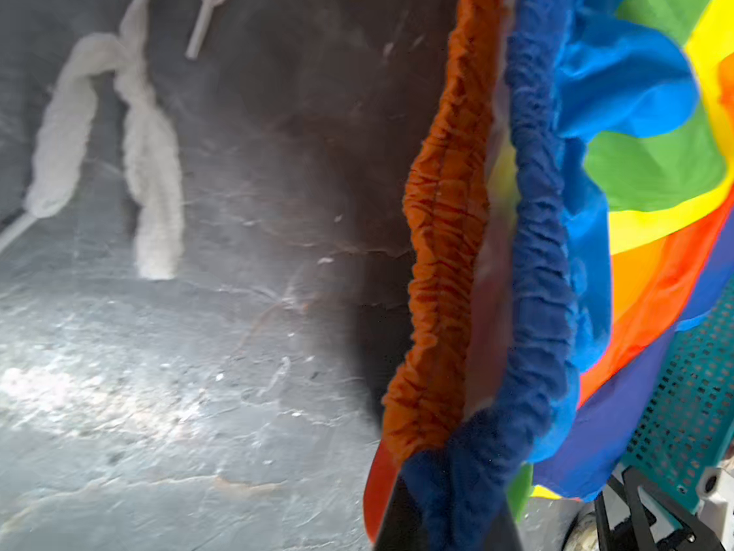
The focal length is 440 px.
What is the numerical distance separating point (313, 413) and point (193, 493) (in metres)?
0.043

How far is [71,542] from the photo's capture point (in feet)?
0.488

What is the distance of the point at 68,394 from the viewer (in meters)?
0.129

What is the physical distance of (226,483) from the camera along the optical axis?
0.571 ft

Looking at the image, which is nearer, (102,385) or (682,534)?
(102,385)

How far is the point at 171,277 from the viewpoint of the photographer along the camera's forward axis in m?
0.129

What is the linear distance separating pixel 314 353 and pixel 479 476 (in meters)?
0.102

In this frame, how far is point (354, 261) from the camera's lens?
164 millimetres

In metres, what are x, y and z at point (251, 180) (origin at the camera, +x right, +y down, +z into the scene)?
(-0.031, -0.026, 0.129)

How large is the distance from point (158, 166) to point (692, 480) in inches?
23.78

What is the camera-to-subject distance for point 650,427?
527 mm

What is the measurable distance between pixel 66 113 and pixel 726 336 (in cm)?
64.6

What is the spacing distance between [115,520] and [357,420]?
0.085 meters

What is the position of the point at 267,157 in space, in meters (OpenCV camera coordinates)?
(-0.027, -0.032, 0.129)

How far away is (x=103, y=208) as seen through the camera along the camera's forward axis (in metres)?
0.114

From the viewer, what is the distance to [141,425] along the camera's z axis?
145 millimetres

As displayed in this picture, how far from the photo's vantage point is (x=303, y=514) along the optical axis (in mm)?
208

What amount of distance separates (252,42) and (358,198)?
0.184 ft

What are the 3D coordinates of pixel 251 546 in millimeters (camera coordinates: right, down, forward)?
(-41, 96, 196)

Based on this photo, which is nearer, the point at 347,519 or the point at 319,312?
the point at 319,312

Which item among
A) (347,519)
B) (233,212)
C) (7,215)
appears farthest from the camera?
(347,519)

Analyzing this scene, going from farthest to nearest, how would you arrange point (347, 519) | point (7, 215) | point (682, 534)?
point (682, 534) > point (347, 519) > point (7, 215)

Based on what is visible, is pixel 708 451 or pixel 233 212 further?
pixel 708 451
